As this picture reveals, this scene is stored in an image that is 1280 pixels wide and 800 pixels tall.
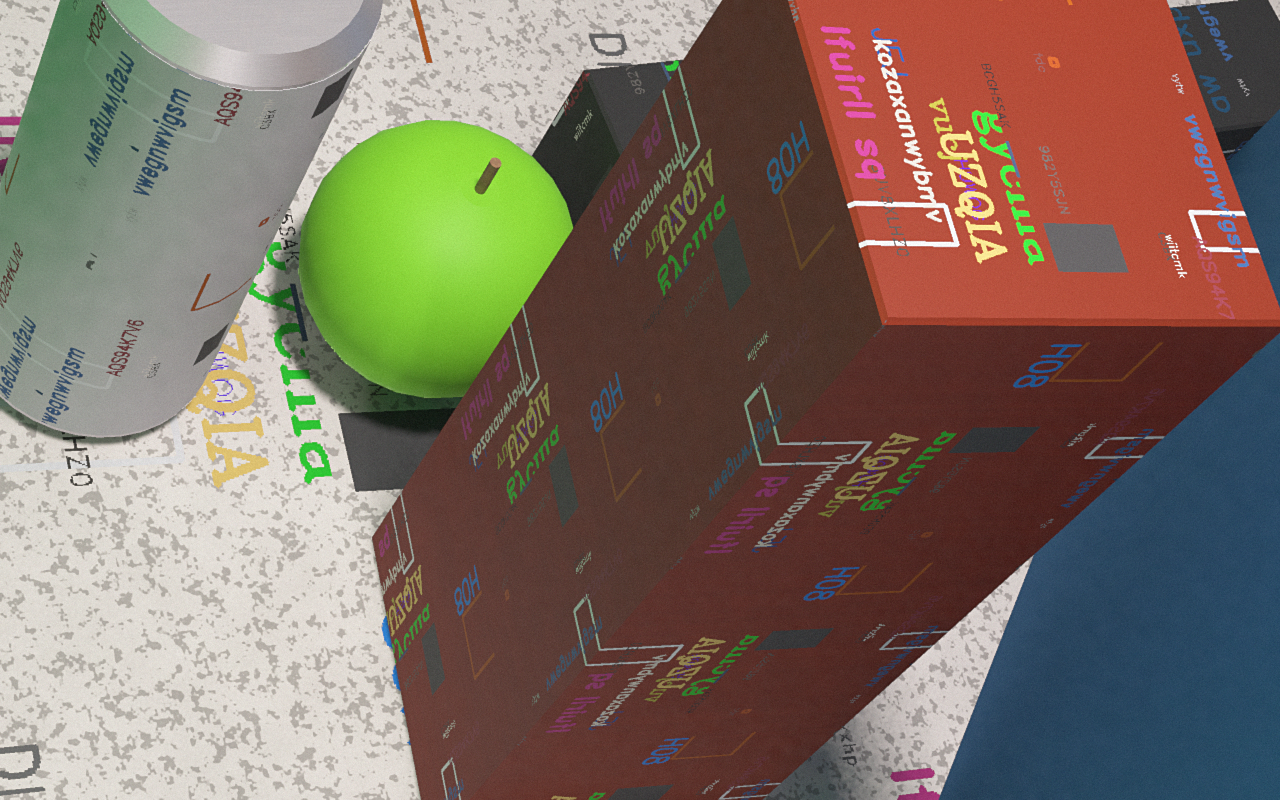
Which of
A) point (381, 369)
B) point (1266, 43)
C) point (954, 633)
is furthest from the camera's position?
point (1266, 43)

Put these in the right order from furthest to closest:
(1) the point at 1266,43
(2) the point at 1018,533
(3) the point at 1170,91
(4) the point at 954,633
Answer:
1. (1) the point at 1266,43
2. (4) the point at 954,633
3. (2) the point at 1018,533
4. (3) the point at 1170,91

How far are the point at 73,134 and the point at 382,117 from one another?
0.16 m

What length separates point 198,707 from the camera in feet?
1.76

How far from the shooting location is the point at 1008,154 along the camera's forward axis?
0.40 meters

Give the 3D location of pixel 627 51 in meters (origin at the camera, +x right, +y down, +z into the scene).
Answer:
(-0.003, -0.087, 0.668)

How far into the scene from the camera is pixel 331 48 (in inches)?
18.17

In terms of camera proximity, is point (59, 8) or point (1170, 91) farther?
point (59, 8)

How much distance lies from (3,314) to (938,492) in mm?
203

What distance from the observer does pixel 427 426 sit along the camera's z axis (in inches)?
23.28

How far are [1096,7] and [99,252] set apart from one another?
19.2 centimetres

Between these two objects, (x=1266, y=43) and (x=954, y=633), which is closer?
(x=954, y=633)

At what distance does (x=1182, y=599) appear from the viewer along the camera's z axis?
51.4 centimetres

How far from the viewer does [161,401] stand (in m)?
0.55

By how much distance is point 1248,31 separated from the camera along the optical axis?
68.7 centimetres

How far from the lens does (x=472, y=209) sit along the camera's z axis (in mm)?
555

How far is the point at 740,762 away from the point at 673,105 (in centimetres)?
15.8

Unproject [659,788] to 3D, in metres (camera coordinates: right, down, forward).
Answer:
(0.004, 0.078, 0.540)

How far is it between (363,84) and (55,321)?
13.4 cm

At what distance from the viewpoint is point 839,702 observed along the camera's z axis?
20.34 inches

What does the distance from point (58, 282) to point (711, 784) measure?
16.4 cm

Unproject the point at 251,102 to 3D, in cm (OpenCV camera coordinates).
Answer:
(-6.7, -5.1, 45.9)

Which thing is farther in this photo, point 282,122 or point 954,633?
point 954,633
